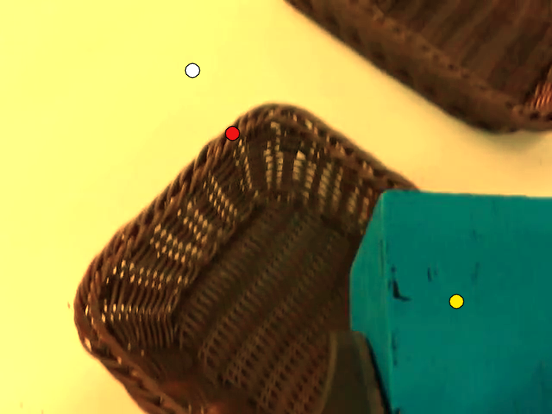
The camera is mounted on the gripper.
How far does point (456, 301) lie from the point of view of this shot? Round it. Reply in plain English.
Point (456, 301) lies at roughly 0.09 m from the camera.

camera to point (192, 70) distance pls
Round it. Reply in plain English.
The camera is separated from point (192, 70) by 0.43 m.

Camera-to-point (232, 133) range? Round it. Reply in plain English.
The depth of point (232, 133) is 0.33 m.

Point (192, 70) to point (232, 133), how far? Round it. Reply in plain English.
The actual distance between point (192, 70) and point (232, 133) is close to 0.13 m.

